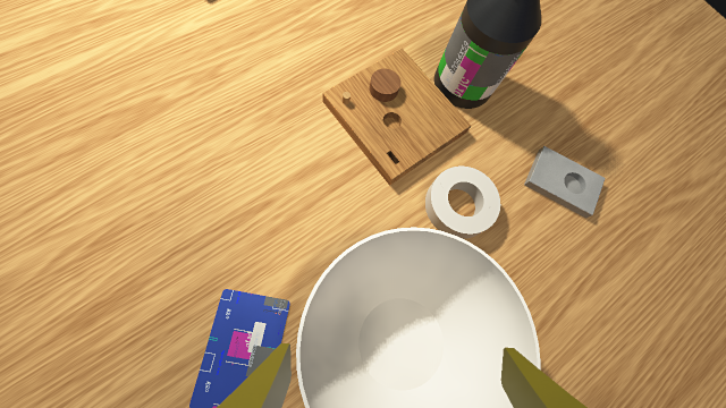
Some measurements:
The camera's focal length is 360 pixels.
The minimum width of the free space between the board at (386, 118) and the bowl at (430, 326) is 69 mm.
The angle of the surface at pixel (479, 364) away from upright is 42°.
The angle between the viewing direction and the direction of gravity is 19°.
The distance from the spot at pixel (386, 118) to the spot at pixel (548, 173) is 161 mm.
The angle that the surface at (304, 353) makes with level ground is 75°.
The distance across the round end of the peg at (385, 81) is 28 mm.
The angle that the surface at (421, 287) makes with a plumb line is 49°.
